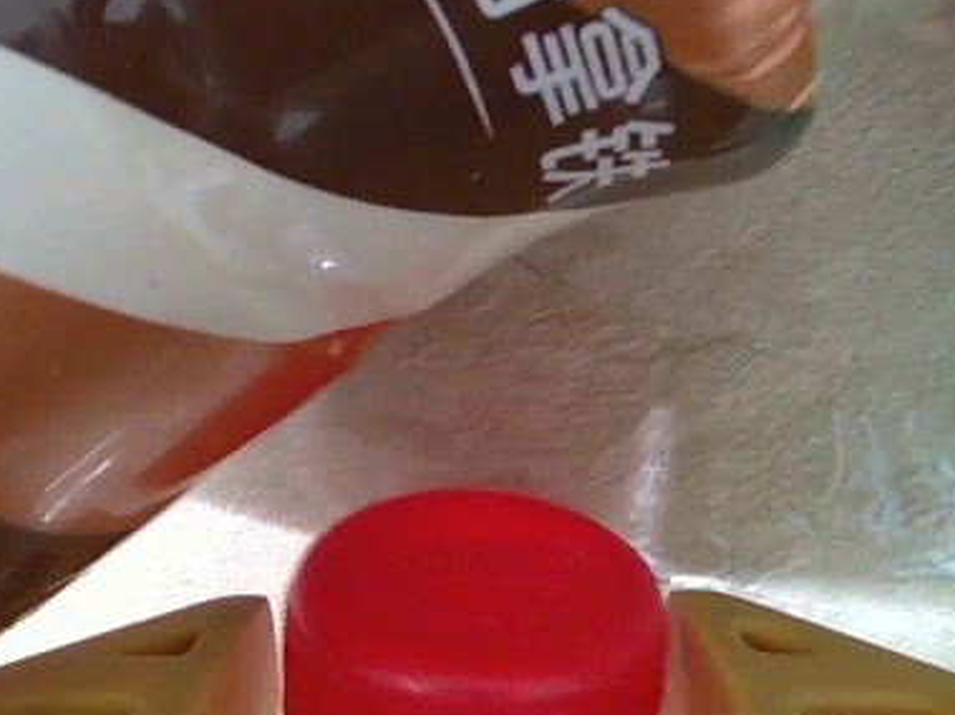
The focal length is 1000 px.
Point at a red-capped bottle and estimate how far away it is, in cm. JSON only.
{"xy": [474, 668], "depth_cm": 7.3}
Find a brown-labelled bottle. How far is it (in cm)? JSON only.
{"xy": [167, 139], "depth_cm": 4.2}
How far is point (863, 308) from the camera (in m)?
0.085
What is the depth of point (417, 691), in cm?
7.2
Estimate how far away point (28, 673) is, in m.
0.074
